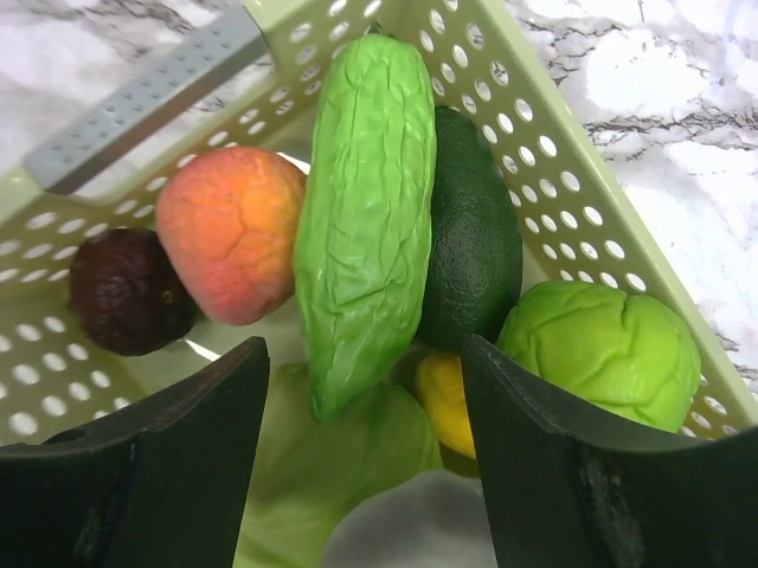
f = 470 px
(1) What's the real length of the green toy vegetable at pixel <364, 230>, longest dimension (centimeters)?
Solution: Roughly 11.7 centimeters
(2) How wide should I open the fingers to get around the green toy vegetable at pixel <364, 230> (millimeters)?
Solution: Roughly 42 millimeters
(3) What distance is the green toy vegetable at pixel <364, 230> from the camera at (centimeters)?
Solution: Roughly 13.7 centimeters
